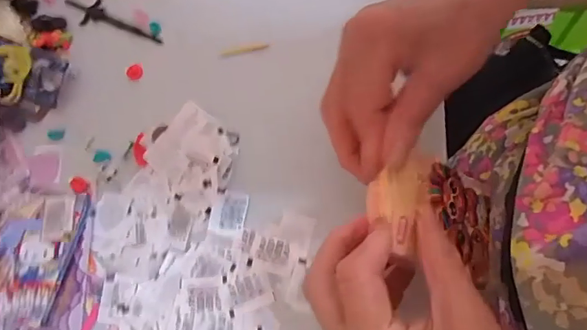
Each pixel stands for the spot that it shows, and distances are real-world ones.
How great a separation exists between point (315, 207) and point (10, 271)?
220mm

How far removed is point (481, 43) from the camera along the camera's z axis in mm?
240

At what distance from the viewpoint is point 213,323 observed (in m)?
0.295

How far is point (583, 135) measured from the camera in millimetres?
237

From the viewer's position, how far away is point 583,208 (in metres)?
0.222

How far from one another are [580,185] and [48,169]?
0.349 metres

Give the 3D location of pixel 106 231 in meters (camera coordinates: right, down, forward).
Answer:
(-0.133, 0.047, 0.321)

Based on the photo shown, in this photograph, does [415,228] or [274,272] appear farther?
[274,272]

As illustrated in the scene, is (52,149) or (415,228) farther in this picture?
(52,149)

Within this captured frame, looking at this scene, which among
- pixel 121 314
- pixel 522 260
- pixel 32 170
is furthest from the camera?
pixel 32 170

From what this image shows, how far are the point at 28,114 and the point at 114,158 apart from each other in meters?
0.083

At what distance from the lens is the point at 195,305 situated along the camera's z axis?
0.983ft

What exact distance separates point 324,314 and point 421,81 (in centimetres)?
12.9

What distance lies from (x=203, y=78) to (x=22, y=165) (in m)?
0.152

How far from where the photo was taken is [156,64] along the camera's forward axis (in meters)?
0.364

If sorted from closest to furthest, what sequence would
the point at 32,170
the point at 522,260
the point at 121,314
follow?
the point at 522,260 → the point at 121,314 → the point at 32,170

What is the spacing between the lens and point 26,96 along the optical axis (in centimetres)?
35.7

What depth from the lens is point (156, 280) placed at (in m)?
0.307

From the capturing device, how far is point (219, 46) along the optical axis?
36.5cm

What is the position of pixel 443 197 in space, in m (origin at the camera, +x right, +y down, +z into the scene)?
(0.089, 0.019, 0.269)

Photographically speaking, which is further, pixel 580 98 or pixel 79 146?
pixel 79 146

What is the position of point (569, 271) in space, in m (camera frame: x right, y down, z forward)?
(0.130, 0.050, 0.213)

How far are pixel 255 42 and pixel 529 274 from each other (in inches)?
10.12
